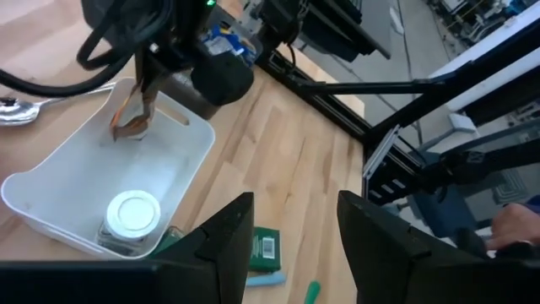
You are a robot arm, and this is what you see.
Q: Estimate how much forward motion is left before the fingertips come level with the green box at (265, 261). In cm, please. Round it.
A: About 21cm.
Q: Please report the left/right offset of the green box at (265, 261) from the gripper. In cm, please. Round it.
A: Around 2cm left.
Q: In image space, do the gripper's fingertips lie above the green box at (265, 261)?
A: Yes.
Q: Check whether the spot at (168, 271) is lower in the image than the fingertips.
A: Yes.
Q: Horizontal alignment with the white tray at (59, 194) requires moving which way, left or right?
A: I'd say left.
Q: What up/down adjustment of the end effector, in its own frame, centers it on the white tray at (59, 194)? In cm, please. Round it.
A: It's 9cm down in the gripper's frame.
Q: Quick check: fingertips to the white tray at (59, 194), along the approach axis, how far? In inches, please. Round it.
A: 7in more.
